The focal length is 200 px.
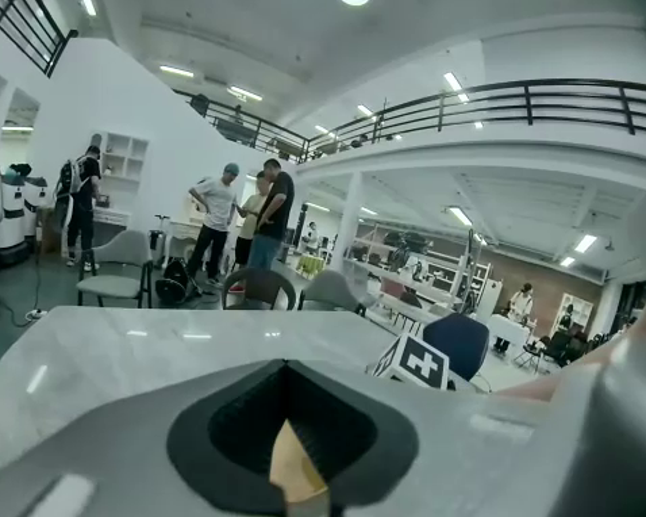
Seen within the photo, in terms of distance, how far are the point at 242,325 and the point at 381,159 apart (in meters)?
3.325

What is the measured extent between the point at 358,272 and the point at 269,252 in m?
1.226

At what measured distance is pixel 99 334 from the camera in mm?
269

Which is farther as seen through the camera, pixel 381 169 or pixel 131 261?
pixel 381 169

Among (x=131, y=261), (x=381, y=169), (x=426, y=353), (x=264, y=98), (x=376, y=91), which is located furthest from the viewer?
(x=264, y=98)

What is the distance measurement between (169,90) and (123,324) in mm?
3702

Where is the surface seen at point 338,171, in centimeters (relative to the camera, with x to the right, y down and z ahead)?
(34.1, -171.5, 390.0)

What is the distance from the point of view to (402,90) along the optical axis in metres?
4.278

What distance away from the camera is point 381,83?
4181 millimetres

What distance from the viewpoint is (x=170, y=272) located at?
1.801m

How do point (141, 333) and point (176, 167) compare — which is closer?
point (141, 333)

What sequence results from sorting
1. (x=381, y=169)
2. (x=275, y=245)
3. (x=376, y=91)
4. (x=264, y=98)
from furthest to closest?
(x=264, y=98), (x=376, y=91), (x=381, y=169), (x=275, y=245)

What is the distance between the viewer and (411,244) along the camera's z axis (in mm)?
2764

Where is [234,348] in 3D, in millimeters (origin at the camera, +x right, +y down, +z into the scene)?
(-213, 226, 449)

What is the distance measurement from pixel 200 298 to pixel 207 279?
23.71 inches

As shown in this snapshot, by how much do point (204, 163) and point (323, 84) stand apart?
4.198m

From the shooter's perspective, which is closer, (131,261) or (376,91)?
(131,261)

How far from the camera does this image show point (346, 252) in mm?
3754

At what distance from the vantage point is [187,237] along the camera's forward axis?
2.547 metres

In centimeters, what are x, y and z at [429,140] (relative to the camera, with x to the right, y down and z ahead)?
(141.6, -150.3, 237.0)

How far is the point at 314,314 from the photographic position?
32.40 inches

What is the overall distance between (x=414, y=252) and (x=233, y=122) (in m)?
4.840

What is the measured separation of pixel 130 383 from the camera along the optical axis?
22.2cm
